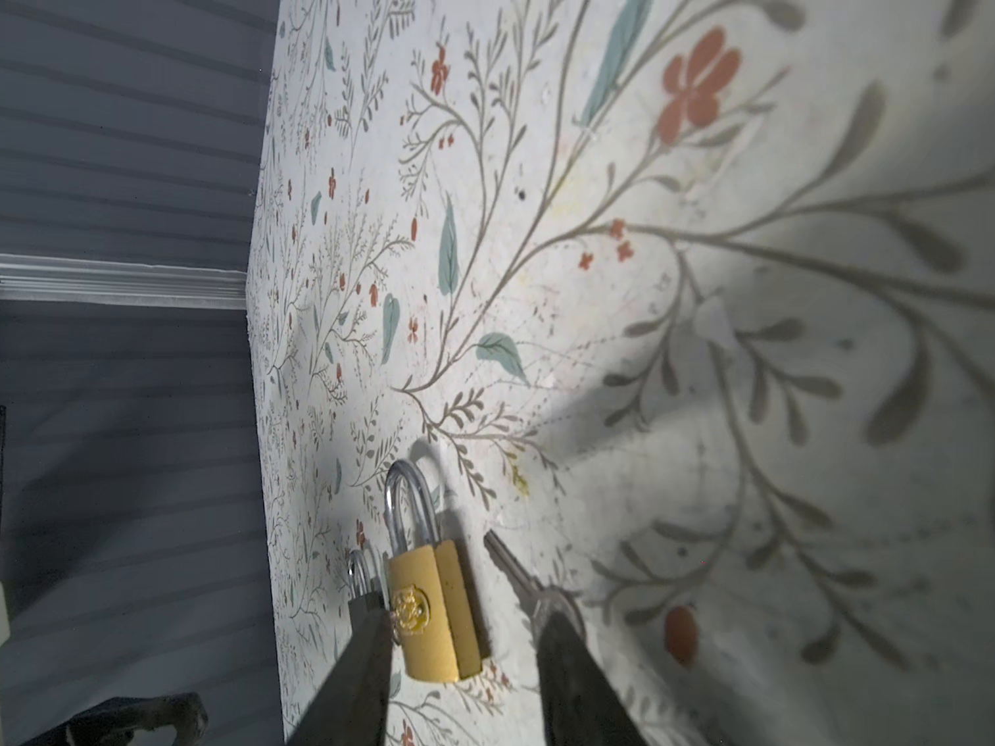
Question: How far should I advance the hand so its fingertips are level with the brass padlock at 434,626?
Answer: approximately 0.035 m

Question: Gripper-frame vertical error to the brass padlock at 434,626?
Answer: down 0.044 m

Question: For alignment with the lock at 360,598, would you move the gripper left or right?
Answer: left

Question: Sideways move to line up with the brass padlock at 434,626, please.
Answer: left 0.009 m

